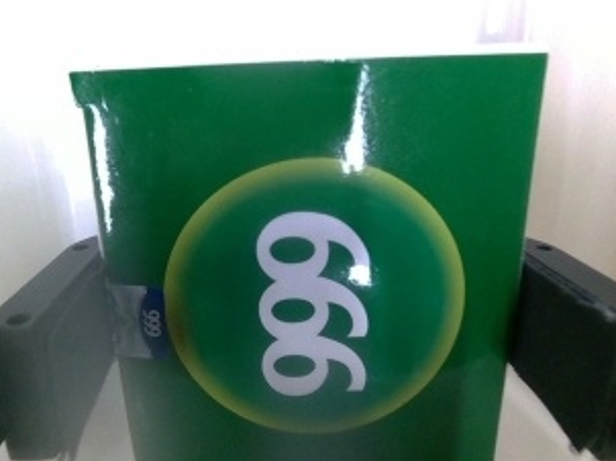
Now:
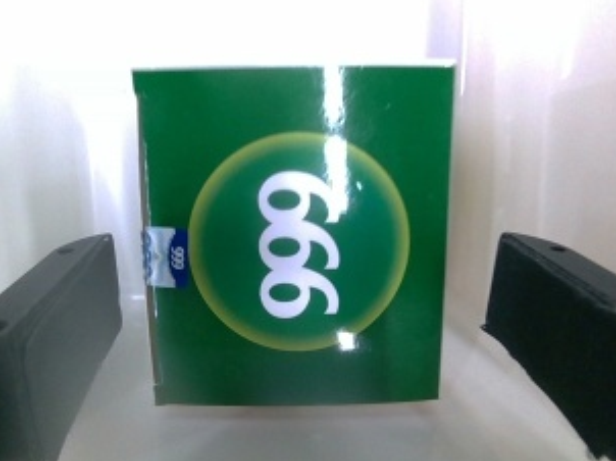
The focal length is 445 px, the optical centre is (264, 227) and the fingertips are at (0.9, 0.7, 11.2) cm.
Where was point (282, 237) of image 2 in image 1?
[291, 297]
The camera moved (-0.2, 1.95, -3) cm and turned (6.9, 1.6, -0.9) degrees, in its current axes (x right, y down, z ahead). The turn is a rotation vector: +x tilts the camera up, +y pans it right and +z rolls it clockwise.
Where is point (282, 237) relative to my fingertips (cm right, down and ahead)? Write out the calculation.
Same point in image 1: (291, 297)
Lens distortion: small
Without the rotation = (291, 297) rotated by (-6.9, -1.6, 0.9) degrees = (278, 353)
Shift in y = 353 - 237 = 116 px
Pixels from centre = 353 - 227 = 126 px
Depth = (focal length * move down - pixels from centre * move ahead) / shift = (445 * 1.95 - 126 * (-3)) / 116 = (867.75 - (-378)) / 116 = 1245.75 / 116 = 10.7 cm
Right of the camera = (x - centre x) * depth / focal length = (282 - 264) * 10.7 / 445 = 0.4 cm
Down from the camera = (y - centre y) * depth / focal length = (237 - 227) * 10.7 / 445 = 0.2 cm
Offset = (right, down, depth) - fingertips = (0.4, 0.2, 10.7) - (0.9, 0.7, 11.2) = (-0.5, -0.5, -0.5) cm
Between the fingers? yes
